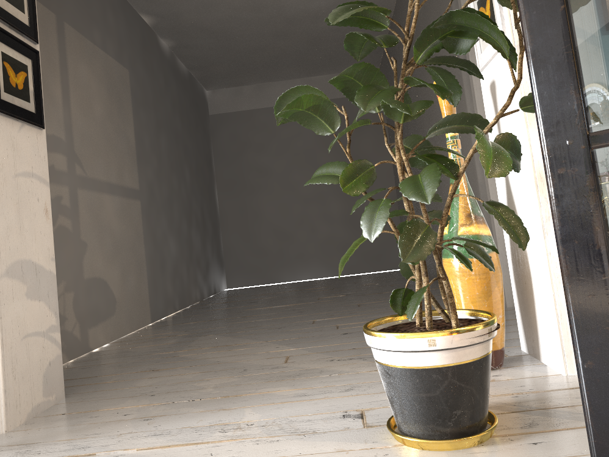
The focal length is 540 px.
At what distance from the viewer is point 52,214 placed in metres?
3.27

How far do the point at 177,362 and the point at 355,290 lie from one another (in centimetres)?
295

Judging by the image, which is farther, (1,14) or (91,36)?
(91,36)

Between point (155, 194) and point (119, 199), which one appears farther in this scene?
point (155, 194)

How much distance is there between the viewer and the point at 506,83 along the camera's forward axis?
6.54 ft

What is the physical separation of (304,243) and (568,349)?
6.17 metres

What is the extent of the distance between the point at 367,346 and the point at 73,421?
1342mm

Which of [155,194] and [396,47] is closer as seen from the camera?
[155,194]

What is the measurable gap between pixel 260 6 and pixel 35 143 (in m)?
3.70

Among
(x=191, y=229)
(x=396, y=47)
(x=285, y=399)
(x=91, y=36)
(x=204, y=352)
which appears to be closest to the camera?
(x=285, y=399)

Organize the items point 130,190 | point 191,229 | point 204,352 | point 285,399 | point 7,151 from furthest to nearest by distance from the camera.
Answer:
point 191,229 → point 130,190 → point 204,352 → point 7,151 → point 285,399

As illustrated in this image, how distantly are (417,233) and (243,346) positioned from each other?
1984 mm

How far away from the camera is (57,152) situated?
3.39 metres

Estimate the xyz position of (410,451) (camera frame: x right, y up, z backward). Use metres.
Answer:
(0.26, -0.55, -1.39)

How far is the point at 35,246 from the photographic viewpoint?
2.25 metres

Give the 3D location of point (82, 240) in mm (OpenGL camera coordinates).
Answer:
(-1483, -76, -3613)

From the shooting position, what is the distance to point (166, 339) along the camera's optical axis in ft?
12.3

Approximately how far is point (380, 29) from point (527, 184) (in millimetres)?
812

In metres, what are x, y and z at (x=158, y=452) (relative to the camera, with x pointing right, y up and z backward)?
(-0.42, -0.64, -1.60)

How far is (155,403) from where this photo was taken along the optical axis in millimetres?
2128

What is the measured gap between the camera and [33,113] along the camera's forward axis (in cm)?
230

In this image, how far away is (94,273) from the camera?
3.76 meters

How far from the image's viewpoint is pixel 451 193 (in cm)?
143
